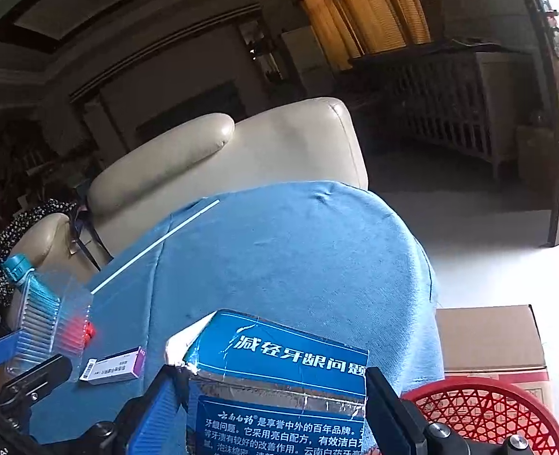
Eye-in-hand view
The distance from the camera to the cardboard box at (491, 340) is 0.36 m.
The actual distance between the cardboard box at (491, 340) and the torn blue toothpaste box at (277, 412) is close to 0.45 m.
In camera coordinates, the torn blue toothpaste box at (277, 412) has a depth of 0.09 m.
